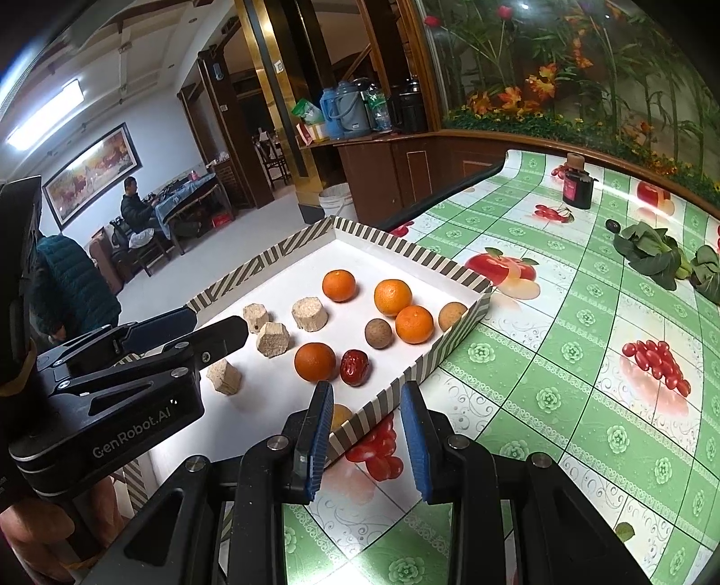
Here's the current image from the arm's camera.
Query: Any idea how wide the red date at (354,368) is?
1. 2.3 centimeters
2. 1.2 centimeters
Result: 1.
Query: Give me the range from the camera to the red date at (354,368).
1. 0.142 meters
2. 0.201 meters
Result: 2.
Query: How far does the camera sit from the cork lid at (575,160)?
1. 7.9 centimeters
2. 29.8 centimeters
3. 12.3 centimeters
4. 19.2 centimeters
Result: 2.
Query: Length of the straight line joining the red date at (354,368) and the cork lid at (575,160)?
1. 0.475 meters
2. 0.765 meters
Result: 1.
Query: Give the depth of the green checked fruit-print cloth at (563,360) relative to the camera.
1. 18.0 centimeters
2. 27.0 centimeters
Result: 1.
